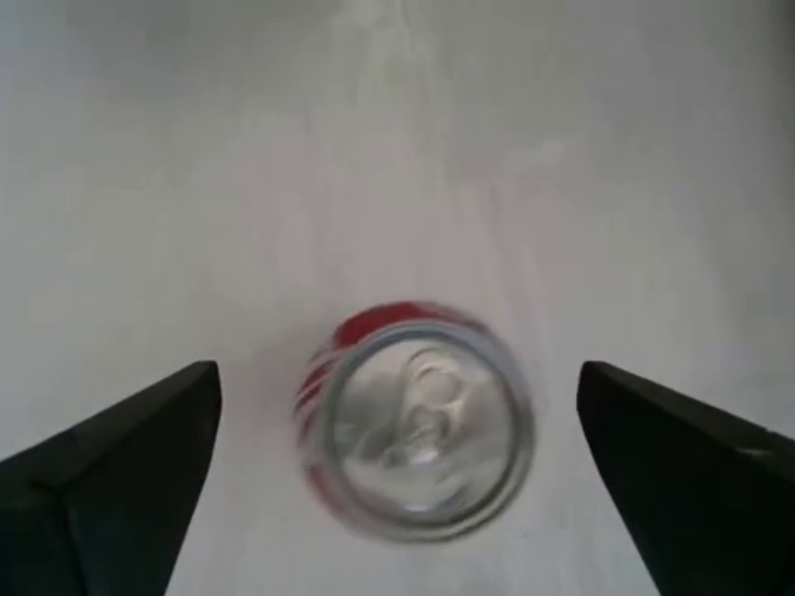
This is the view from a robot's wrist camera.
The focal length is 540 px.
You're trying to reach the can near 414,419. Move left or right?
Right
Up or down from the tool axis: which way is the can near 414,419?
Down
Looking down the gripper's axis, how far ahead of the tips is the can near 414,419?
About 115 millimetres
